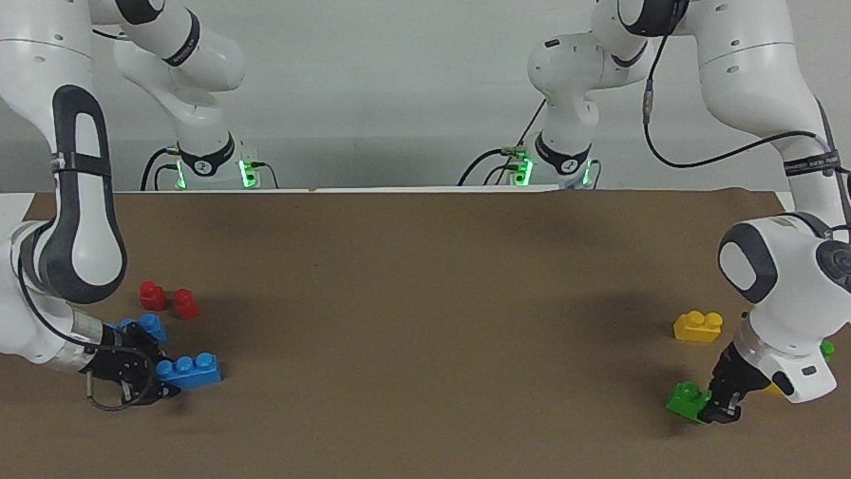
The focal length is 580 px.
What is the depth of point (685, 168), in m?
2.074
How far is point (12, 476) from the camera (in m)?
0.878
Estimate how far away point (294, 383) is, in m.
0.977
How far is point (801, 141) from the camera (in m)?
0.770
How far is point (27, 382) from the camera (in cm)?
96.7
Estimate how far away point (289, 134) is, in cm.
187.9
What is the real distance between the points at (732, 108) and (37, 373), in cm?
112.0
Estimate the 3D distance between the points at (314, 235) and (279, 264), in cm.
9.9
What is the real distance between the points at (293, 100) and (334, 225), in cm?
76.3
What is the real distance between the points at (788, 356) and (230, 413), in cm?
80.1
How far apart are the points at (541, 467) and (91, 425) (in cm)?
71.2
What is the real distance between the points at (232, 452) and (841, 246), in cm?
85.4
